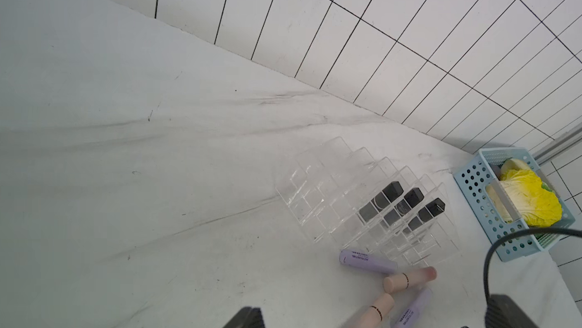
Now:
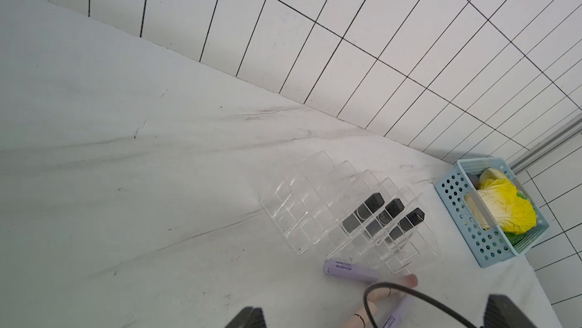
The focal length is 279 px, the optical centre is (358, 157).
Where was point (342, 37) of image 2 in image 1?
[360, 17]
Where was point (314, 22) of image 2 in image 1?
[331, 1]
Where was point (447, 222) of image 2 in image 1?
[467, 214]
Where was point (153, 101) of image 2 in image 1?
[167, 84]
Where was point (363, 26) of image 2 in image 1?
[382, 5]
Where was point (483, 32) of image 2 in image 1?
[511, 10]
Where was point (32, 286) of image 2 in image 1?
[46, 268]
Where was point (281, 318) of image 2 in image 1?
[296, 308]
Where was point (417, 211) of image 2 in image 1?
[437, 201]
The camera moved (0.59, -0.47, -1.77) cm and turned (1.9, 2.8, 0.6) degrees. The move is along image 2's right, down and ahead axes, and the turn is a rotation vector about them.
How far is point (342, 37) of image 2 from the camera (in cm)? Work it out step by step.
Same point in image 1: (360, 17)
Lens distortion: small, but non-square pixels can throw off triangulation
Depth by eye ≈ 46.9 cm
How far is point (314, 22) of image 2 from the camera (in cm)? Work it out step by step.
Same point in image 1: (331, 1)
Lens distortion: small, but non-square pixels can throw off triangulation
Depth by eye ≈ 44.2 cm
